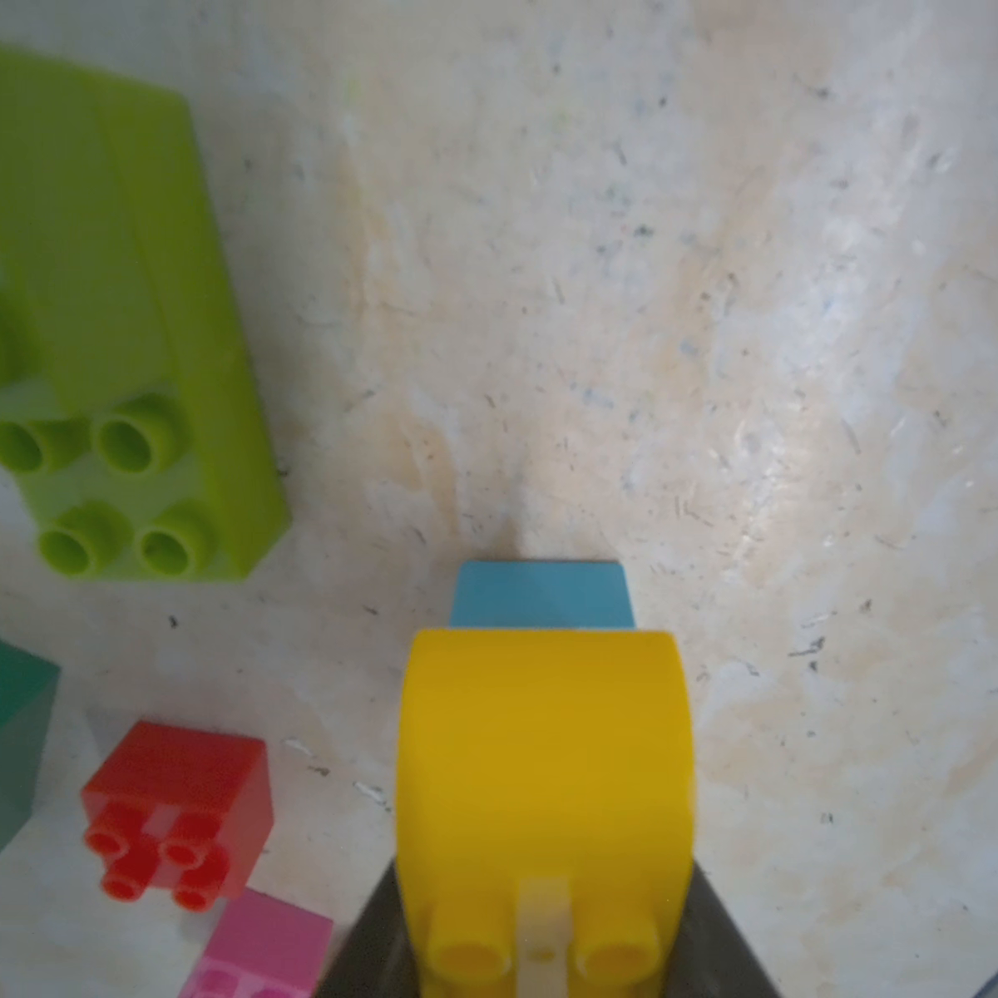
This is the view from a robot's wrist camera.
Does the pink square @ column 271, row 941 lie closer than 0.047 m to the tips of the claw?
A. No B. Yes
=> A.
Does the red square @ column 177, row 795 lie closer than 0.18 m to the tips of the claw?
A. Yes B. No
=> A.
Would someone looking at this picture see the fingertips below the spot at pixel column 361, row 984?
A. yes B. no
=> B.
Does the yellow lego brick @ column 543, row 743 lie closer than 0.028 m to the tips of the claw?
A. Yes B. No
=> B.
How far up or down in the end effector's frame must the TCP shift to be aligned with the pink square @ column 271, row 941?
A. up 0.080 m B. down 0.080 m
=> B.
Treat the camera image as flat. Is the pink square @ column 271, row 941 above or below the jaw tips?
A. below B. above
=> A.
